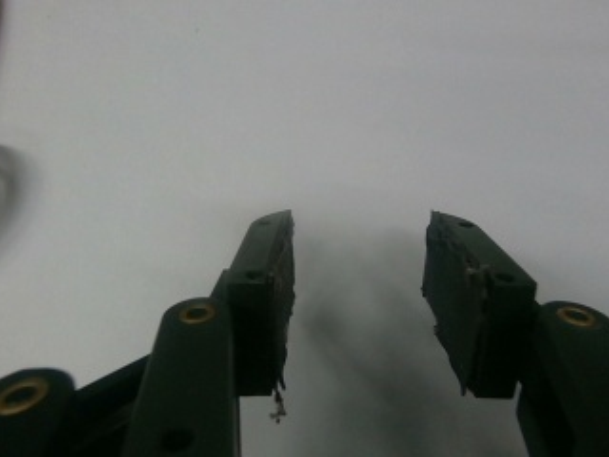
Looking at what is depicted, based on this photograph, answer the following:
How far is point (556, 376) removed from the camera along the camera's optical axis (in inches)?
2.33

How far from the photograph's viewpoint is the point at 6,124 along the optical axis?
0.587ft

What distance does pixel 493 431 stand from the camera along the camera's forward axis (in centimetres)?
10.0

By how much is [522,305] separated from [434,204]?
2.75 inches

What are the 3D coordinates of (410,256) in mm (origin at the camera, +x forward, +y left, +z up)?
(128, -33, -9)

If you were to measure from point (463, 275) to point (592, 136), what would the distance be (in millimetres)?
108

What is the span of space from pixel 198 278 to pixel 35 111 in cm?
12.0

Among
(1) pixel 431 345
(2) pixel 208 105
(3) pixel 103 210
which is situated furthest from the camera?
(2) pixel 208 105

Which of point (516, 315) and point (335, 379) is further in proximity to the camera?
point (335, 379)

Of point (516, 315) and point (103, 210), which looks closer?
point (516, 315)

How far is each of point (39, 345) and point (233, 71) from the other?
0.129 meters

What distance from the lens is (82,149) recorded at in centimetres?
16.6

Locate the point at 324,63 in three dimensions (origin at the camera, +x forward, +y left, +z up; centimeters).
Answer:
(18.1, -0.9, 7.2)

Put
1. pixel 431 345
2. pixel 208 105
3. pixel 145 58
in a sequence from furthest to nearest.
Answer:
1. pixel 145 58
2. pixel 208 105
3. pixel 431 345

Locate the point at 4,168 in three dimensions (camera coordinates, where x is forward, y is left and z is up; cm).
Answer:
(16.4, 11.7, 2.3)

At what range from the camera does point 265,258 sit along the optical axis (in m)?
0.081

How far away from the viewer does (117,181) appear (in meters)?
0.154

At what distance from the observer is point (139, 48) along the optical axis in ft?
0.661

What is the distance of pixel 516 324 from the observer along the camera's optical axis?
0.072 metres

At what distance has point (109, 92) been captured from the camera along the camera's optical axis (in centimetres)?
18.4

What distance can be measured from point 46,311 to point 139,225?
3.8 centimetres

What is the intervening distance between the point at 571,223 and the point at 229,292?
0.369ft

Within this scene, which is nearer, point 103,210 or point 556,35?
point 103,210
